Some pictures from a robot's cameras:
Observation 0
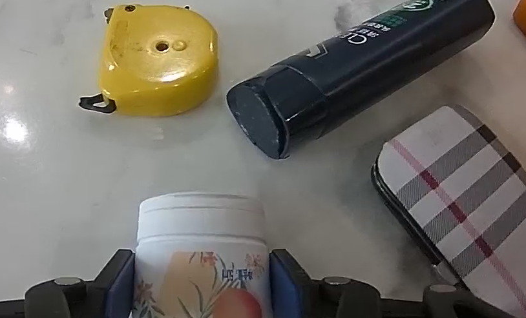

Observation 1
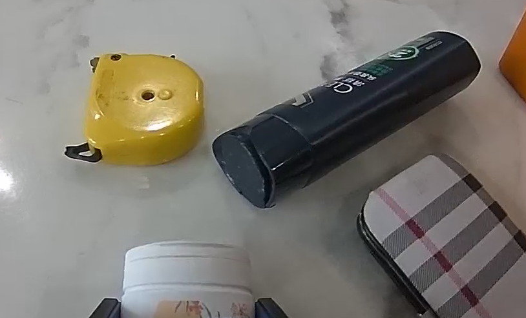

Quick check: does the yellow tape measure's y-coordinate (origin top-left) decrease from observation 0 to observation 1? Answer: no
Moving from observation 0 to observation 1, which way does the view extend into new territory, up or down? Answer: up
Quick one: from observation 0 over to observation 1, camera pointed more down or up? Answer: up
